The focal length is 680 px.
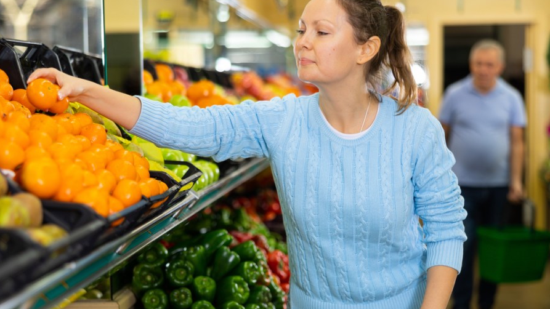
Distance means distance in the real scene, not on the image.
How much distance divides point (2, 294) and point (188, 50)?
4656 millimetres

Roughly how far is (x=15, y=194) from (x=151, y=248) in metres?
1.32

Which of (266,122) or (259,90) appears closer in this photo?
(266,122)

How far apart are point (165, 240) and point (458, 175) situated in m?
3.14

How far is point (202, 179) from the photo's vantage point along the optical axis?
2.21 metres

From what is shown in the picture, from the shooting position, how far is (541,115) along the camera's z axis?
7.85 m

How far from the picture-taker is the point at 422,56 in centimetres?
811

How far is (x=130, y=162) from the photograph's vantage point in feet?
4.89

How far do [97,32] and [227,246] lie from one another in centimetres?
95

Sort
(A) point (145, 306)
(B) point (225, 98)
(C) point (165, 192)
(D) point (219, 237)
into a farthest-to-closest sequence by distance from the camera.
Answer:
(B) point (225, 98) > (D) point (219, 237) > (A) point (145, 306) > (C) point (165, 192)

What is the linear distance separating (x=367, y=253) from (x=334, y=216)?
0.14 meters

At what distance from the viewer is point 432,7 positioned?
8119 millimetres

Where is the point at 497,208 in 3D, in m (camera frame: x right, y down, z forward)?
(1.69, 0.41, 5.18)

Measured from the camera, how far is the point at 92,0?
2342mm

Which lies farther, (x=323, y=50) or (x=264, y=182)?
(x=264, y=182)

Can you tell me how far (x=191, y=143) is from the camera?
1.75m

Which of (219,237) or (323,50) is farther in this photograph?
(219,237)

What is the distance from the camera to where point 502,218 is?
5195 mm

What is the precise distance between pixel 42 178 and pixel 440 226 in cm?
110

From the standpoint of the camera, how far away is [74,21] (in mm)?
2461

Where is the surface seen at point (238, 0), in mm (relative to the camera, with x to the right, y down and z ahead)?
(-330, -1377, 6033)

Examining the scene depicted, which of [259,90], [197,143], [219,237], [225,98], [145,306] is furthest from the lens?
[259,90]

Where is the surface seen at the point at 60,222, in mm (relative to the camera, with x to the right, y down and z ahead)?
(-354, 112, 1111)
